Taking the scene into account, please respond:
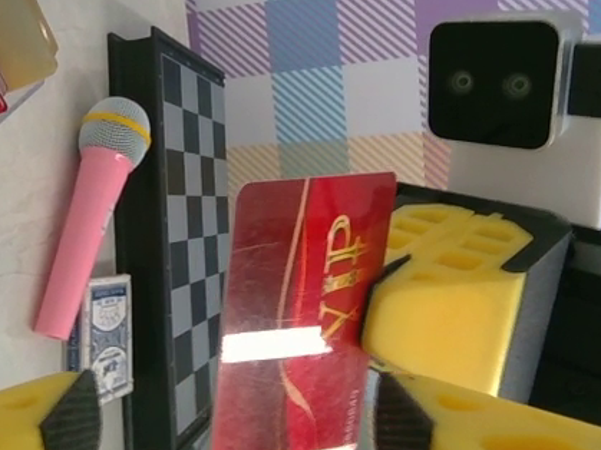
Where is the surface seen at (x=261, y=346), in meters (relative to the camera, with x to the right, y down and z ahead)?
(-0.007, 0.022, 0.106)

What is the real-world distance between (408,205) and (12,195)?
0.256 metres

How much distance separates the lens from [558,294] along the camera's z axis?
0.618 feet

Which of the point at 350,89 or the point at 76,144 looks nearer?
the point at 76,144

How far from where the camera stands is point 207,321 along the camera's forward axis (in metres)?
0.541

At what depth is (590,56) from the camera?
175mm

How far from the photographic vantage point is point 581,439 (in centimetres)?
7.3

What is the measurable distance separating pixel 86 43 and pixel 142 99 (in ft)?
0.203

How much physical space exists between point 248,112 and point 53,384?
0.655 meters

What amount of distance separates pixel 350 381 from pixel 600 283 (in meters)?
0.100

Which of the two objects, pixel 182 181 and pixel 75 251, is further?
pixel 182 181

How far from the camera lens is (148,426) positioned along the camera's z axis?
0.456 meters

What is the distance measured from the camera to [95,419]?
0.299 feet

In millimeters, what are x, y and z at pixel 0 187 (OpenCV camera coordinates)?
(-180, -22, 319)

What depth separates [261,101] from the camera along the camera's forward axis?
707 millimetres

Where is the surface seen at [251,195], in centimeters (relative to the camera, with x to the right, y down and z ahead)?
(-0.8, -0.5, 9.5)

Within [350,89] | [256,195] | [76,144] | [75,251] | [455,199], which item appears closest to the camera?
[256,195]

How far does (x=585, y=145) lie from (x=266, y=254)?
0.132 metres

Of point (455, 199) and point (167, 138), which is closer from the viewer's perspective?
point (455, 199)

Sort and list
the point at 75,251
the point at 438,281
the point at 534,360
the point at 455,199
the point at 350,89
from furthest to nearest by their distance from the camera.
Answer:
the point at 350,89
the point at 75,251
the point at 455,199
the point at 534,360
the point at 438,281

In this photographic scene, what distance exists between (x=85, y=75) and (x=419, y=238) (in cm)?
34.5

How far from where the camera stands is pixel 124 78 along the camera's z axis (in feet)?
1.474

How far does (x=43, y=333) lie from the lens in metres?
0.344
